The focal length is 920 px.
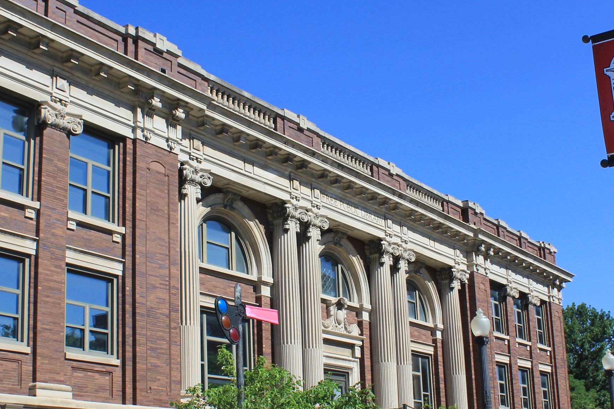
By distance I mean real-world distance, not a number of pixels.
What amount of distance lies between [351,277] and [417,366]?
5.64 m

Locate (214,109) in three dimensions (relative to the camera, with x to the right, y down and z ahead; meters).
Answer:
(-2.71, -2.77, 27.04)

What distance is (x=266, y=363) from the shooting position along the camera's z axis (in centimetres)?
2127

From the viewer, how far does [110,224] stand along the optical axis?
77.0 feet

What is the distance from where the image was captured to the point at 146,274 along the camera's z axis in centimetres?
2375

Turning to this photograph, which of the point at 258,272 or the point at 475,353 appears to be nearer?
the point at 258,272

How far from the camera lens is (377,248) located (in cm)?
3475

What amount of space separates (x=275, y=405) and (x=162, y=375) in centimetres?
747

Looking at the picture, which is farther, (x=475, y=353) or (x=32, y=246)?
(x=475, y=353)

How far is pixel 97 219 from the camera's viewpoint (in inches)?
917

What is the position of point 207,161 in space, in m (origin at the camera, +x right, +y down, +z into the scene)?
(-2.92, -1.24, 26.99)

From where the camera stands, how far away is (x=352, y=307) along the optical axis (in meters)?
33.3

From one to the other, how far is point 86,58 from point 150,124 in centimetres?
275

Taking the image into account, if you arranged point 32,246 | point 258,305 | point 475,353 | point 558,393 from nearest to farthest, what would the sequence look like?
point 32,246 → point 258,305 → point 475,353 → point 558,393

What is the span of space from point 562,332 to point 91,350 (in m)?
32.0

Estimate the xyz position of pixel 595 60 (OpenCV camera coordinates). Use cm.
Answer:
(294, -147, 942)

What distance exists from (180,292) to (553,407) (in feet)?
91.3

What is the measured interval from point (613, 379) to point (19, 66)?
927 inches

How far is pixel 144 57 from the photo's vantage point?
25.6 meters

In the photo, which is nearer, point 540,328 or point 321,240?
point 321,240

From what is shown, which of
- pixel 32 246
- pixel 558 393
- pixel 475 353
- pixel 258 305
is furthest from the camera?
pixel 558 393

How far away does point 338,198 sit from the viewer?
107 ft

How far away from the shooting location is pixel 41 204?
2176 cm
